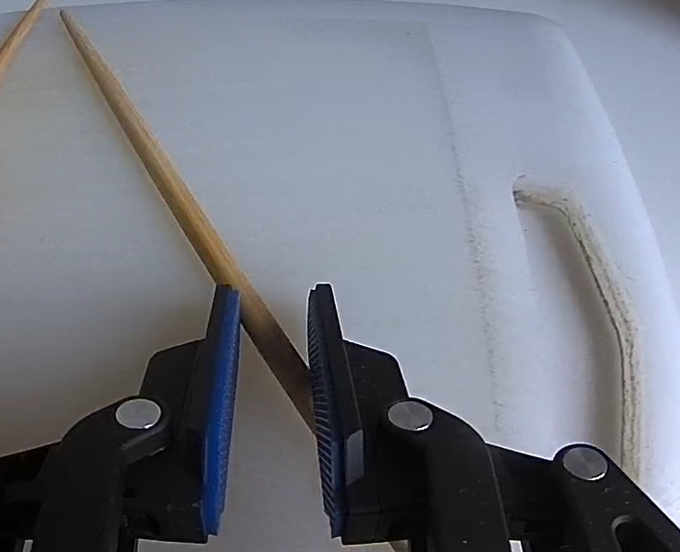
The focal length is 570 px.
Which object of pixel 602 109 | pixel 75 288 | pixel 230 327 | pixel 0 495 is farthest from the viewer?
pixel 602 109

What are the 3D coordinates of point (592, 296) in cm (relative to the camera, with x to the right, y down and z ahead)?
(6.9, 0.8, 14.5)

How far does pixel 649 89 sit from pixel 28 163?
0.23m

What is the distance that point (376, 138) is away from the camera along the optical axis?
16.5 centimetres

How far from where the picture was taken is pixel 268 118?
16.6 centimetres

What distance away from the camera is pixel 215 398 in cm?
8.5

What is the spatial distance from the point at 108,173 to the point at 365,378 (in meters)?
0.10

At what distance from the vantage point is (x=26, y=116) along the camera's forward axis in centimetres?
16.1

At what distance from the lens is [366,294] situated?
140mm

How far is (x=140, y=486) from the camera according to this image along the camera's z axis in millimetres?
70

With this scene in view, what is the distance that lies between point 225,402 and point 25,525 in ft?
0.12

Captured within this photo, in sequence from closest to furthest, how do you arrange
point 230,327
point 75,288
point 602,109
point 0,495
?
point 0,495, point 230,327, point 75,288, point 602,109

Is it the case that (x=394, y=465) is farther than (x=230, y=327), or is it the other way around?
(x=230, y=327)

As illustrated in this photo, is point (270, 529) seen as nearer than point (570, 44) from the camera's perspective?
Yes

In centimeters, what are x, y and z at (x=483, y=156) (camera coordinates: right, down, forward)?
(4.4, -3.5, 16.4)

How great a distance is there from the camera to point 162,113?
0.17m

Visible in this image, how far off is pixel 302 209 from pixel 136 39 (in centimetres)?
9.7

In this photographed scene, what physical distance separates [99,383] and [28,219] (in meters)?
0.06

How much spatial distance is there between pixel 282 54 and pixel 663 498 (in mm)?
178

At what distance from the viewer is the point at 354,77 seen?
0.18 meters

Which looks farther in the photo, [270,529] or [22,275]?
[22,275]

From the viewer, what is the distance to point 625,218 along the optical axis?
15.7 cm

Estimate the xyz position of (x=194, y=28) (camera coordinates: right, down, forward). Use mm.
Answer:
(-52, -89, 186)
